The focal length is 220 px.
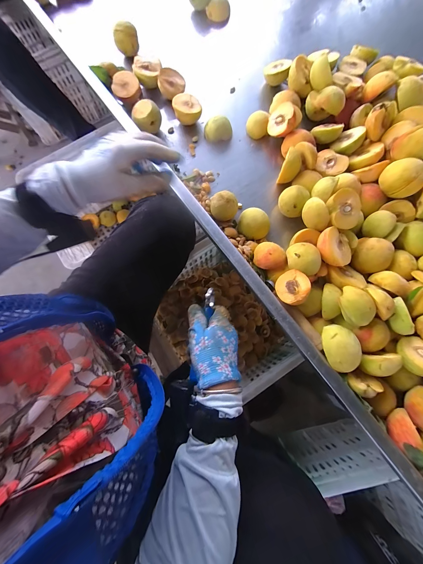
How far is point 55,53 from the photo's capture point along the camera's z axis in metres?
0.741

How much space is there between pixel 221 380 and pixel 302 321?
0.544 ft

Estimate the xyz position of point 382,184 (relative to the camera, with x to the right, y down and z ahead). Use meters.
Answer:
(0.306, -0.174, 0.394)

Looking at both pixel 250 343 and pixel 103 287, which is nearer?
pixel 103 287

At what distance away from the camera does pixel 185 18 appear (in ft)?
2.258

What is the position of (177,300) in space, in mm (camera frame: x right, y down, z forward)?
(-97, 52, 623)

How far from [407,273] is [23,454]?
0.534 meters

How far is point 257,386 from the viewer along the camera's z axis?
0.479m

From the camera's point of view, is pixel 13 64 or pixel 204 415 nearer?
pixel 204 415

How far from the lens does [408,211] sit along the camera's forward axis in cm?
39.7

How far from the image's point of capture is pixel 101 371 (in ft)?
0.843

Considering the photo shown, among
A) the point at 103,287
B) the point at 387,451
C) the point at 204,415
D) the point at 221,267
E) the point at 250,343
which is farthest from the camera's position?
the point at 221,267

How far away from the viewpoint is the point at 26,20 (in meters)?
0.839

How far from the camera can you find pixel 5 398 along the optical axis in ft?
0.570

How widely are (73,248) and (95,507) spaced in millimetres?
620

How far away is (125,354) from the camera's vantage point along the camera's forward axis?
1.220 ft

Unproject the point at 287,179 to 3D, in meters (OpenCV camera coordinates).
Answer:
(0.153, -0.208, 0.446)

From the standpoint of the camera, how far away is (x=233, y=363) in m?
0.301

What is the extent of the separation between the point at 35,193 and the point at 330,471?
0.751 m

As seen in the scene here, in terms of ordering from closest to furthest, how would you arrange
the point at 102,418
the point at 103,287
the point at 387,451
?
1. the point at 102,418
2. the point at 387,451
3. the point at 103,287

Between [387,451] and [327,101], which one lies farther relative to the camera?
[327,101]

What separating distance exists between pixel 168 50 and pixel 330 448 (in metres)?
1.321

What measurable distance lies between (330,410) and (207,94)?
1179 millimetres
